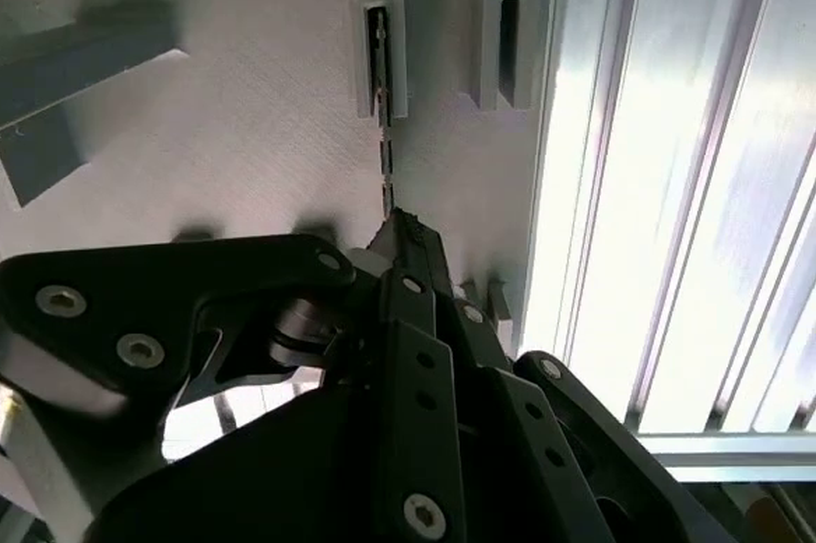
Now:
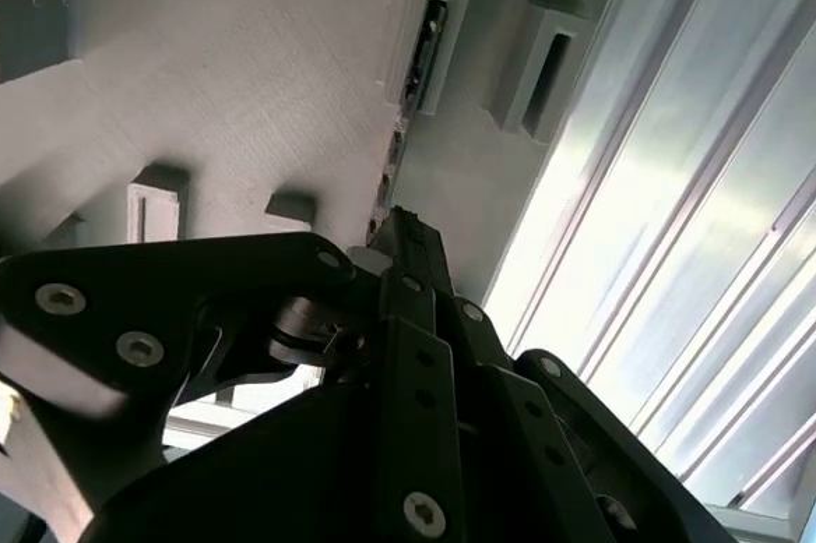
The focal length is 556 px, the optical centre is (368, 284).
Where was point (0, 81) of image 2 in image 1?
[22, 204]
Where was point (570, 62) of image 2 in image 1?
[526, 22]
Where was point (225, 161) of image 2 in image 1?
[239, 214]
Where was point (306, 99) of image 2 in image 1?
[293, 136]
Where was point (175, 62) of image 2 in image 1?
[169, 139]
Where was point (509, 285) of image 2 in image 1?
[549, 255]
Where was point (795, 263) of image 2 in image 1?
out of view
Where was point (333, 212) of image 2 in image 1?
[347, 233]
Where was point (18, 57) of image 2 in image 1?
[35, 179]
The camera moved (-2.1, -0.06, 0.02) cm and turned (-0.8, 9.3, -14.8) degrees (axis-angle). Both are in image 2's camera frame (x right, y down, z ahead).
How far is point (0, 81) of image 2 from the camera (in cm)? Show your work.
Same point in image 1: (22, 204)
Lens distortion: small
Corrected for the turn = (22, 204) rotated by (0.8, -9.3, 14.8) degrees = (-80, 76)
Parallax in x = -80 - 0 = -80 px
Pixels from centre = -80 - 368 = -448 px
Depth = (focal length * move right - pixels from centre * move ahead) / parallax = (556 * (-2.1) - (-448) * 0.02) / (-80) = (-1167.6 - (-8.96)) / (-80) = -1158.64 / (-80) = 14.5 cm
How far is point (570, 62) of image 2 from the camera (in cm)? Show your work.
Same point in image 1: (526, 22)
Lens distortion: small
Corrected for the turn = (526, 22) rotated by (0.8, -9.3, 14.8) degrees = (493, 60)
Parallax in x = 493 - 570 = -77 px
Pixels from centre = 493 - 368 = 125 px
Depth = (focal length * move right - pixels from centre * move ahead) / parallax = (556 * (-2.1) - 125 * 0.02) / (-77) = (-1167.6 - 2.5) / (-77) = -1170.1 / (-77) = 15.2 cm
